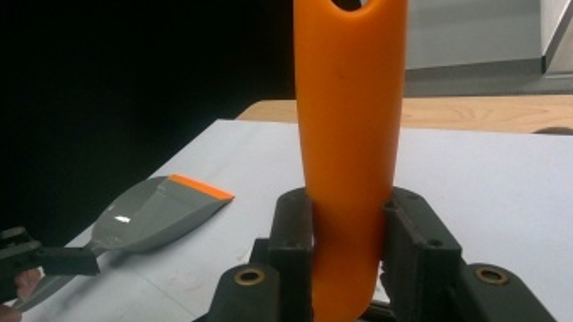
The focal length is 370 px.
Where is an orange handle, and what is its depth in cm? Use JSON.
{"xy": [348, 41], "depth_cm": 7.7}
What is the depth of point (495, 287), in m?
0.067
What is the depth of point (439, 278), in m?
0.075
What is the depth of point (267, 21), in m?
1.160
